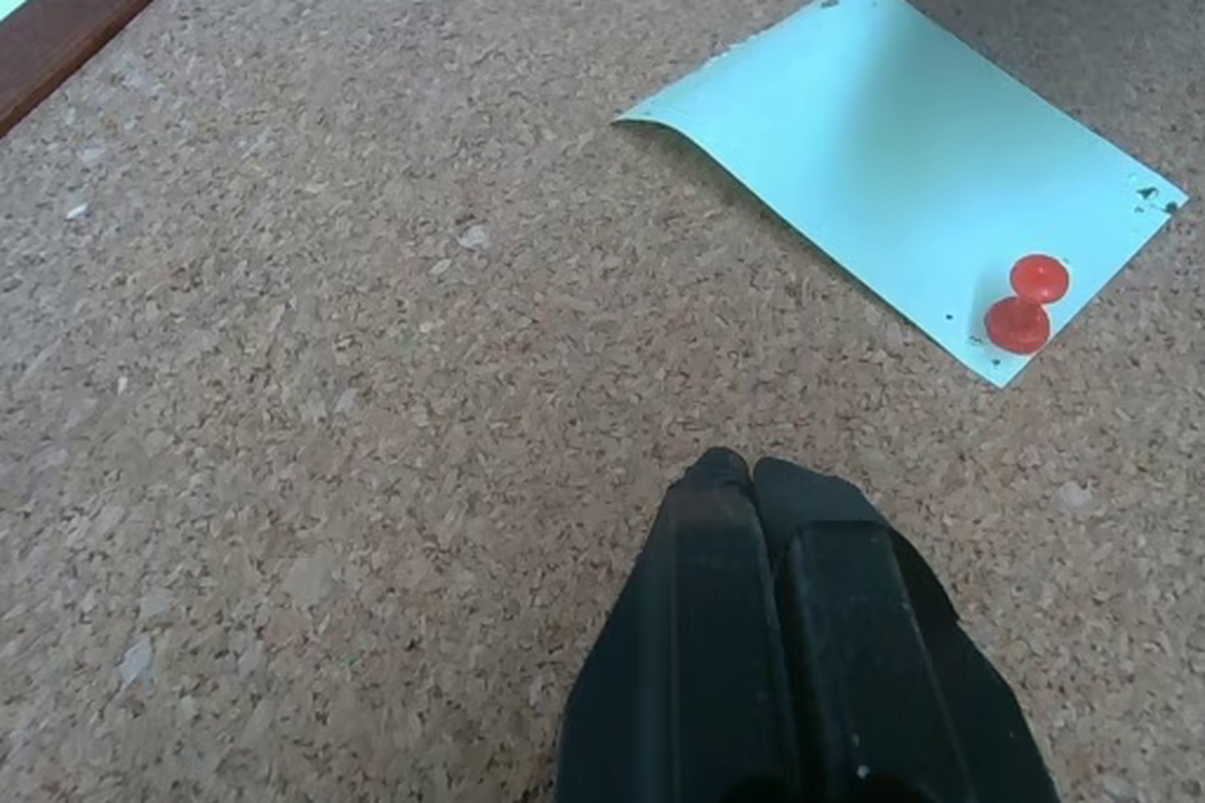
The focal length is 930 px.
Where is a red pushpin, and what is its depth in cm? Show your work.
Position in the image: (1017, 326)
Opposite edges: (1006, 349), (1052, 257)
Size in pixels = sqrt((1052 - 1006)**2 + (349 - 257)**2) = 103 px
Physical size ~ 1.3 cm
Depth = focal length * physical size / size in pixels = 930 * 1.3 / 103 = 11.7 cm
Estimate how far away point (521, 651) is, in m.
0.10
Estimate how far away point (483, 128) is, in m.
0.14
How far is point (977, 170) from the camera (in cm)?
14.1
